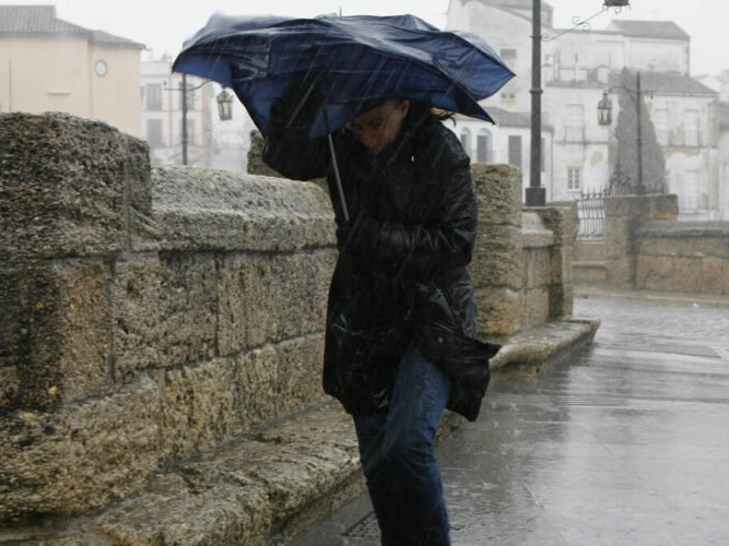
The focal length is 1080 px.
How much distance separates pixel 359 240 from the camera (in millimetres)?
2991

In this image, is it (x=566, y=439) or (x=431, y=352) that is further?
(x=566, y=439)

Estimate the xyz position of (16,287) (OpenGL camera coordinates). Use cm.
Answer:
(-87, -4, -271)

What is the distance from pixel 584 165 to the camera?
6416cm

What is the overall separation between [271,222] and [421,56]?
1430 millimetres

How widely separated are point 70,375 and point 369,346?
829 mm

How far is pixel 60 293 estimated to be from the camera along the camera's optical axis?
108 inches

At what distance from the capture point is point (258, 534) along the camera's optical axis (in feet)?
10.9

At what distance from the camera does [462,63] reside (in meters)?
3.22

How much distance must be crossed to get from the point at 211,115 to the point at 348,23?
77.4m

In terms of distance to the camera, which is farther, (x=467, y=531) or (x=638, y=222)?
(x=638, y=222)

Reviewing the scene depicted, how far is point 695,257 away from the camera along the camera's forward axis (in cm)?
1951

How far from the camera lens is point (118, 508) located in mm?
3036

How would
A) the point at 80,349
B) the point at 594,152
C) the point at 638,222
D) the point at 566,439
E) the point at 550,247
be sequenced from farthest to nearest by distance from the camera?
the point at 594,152
the point at 638,222
the point at 550,247
the point at 566,439
the point at 80,349

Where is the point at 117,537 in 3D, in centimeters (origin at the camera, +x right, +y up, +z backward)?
(-63, -68, -278)

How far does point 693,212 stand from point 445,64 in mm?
65590

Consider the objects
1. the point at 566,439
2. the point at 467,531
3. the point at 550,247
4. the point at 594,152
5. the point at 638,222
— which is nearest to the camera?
the point at 467,531

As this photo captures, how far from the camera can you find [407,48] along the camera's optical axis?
307 cm

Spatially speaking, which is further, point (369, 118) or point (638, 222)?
point (638, 222)

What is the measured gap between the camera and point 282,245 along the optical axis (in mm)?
4418

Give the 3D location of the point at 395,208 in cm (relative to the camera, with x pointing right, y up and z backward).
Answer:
(9, 18, -305)

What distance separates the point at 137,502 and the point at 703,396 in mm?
5083

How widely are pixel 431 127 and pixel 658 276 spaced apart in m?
18.1
